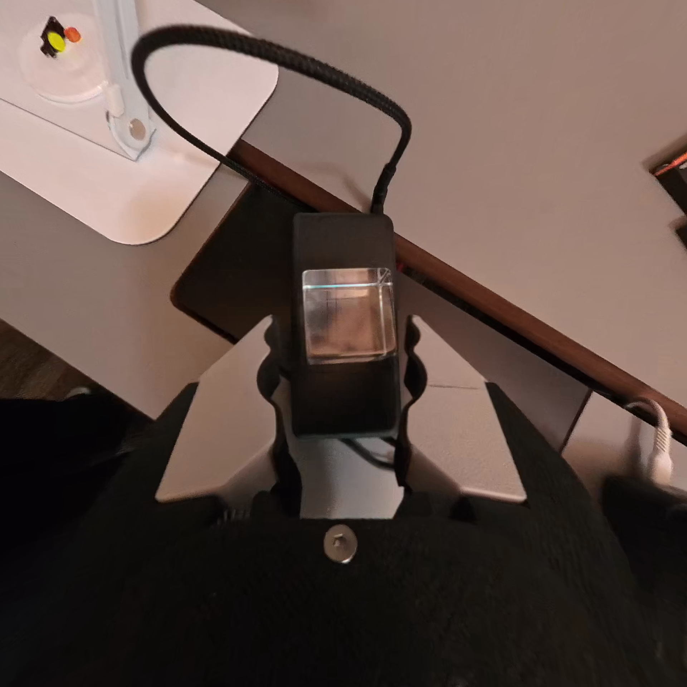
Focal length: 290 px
Measured from the camera, the spot at (x=430, y=186) is 19.2 cm away.
The spot at (x=44, y=532) lies at roughly 21.9 cm from the camera.
From the look of it, the spot at (x=103, y=157) is 18.5 cm from the camera.
The spot at (x=369, y=684) and the spot at (x=103, y=157) sit about 27.0 cm from each other.
Looking at the spot at (x=430, y=391) and the spot at (x=356, y=254), the one further back is the spot at (x=356, y=254).
Along the camera's viewing axis, the spot at (x=369, y=684) is 3.7 cm out.
Seen from the camera, the spot at (x=527, y=611) lies at a depth of 4.3 cm.
The actual distance between the spot at (x=44, y=532) and the spot at (x=527, y=611) is close to 32.6 cm.
